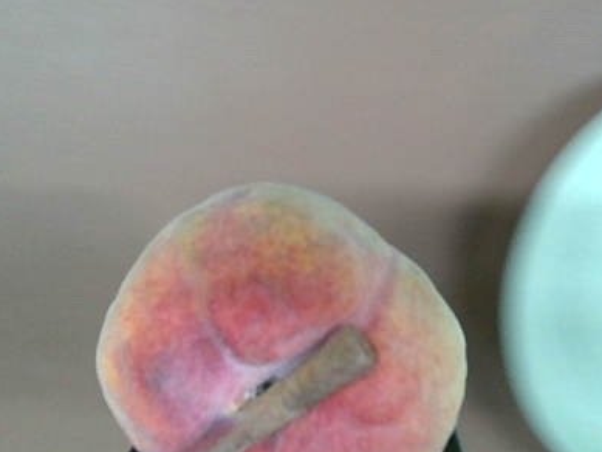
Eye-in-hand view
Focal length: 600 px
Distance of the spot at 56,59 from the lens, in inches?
10.7
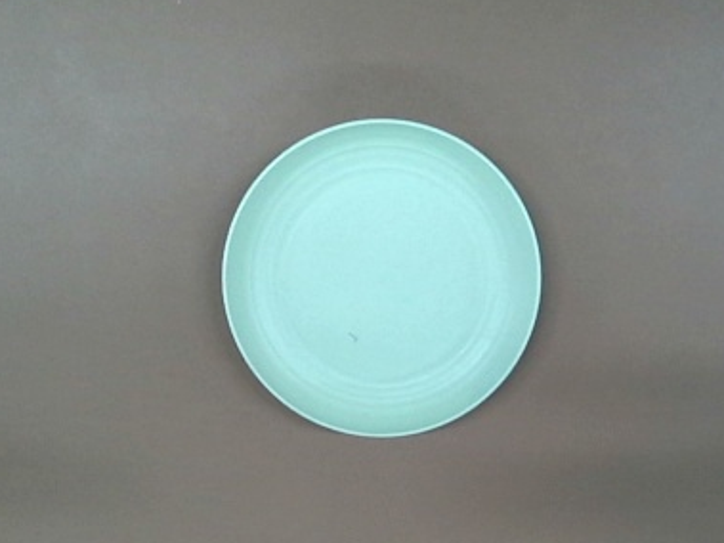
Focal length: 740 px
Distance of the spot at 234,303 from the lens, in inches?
21.3
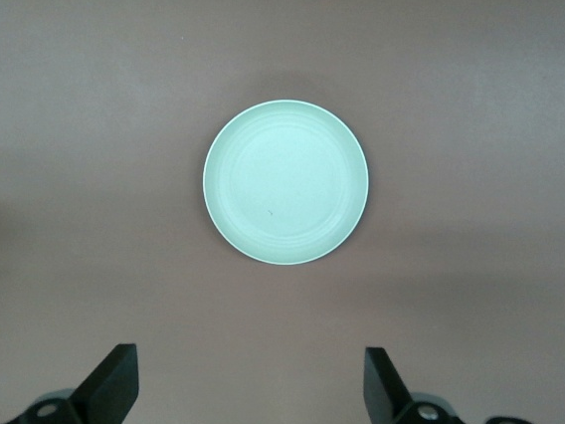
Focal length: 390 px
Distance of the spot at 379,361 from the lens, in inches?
5.2
